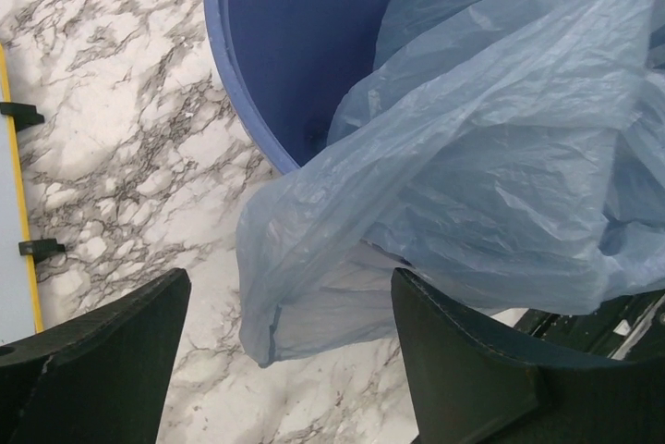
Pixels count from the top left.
Q1. Pulling the plastic bag seen at 504,166 toward the side edge of the photo it's farthest from: right or left?
1) left 2) right
A1. 1

Q2. Should a planner that only sees the right half of the picture be able to grasp the plastic bag seen at 504,166?
1) yes 2) no
A2. 1

